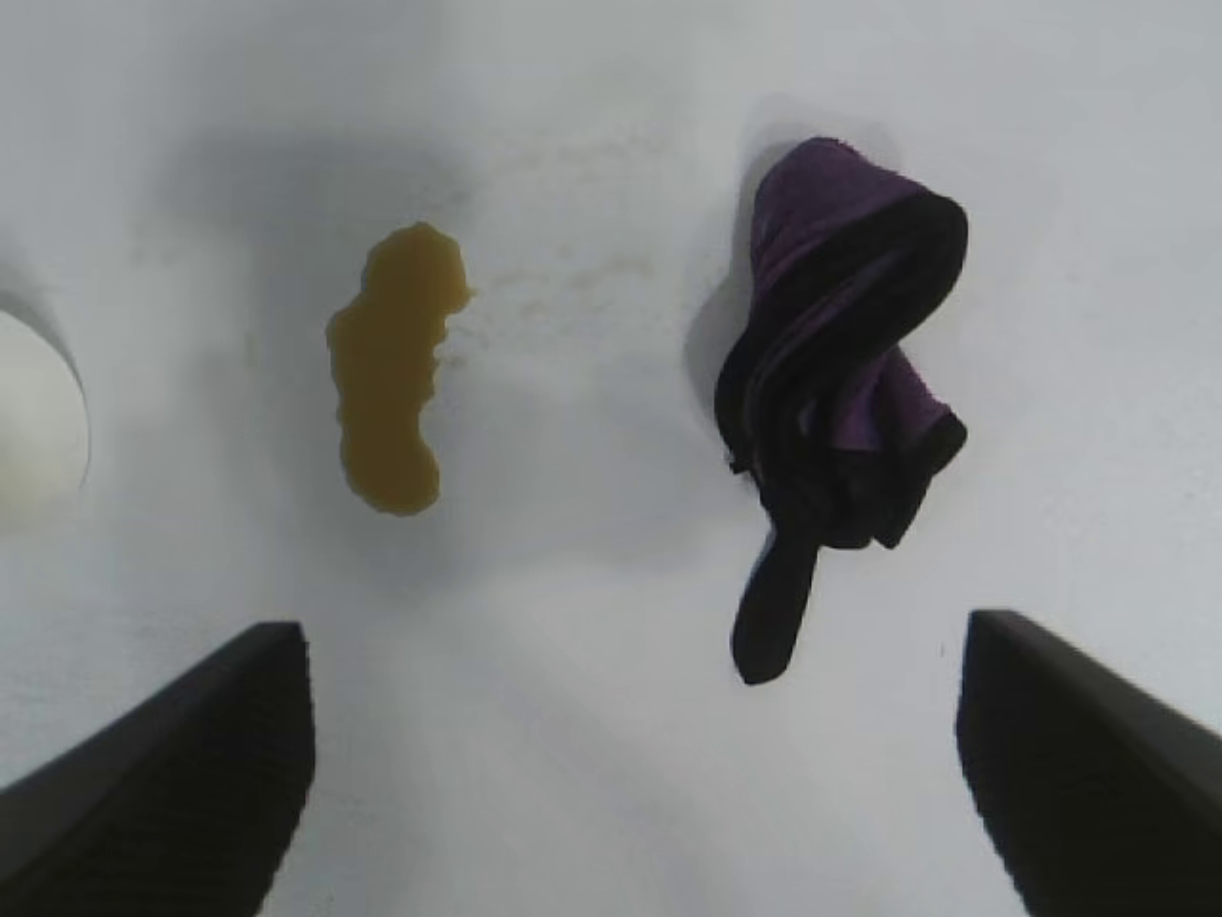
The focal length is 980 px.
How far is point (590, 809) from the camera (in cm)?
28.7
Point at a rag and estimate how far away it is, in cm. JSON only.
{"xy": [831, 409], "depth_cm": 23.5}
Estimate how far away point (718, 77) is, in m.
0.272
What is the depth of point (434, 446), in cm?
29.8
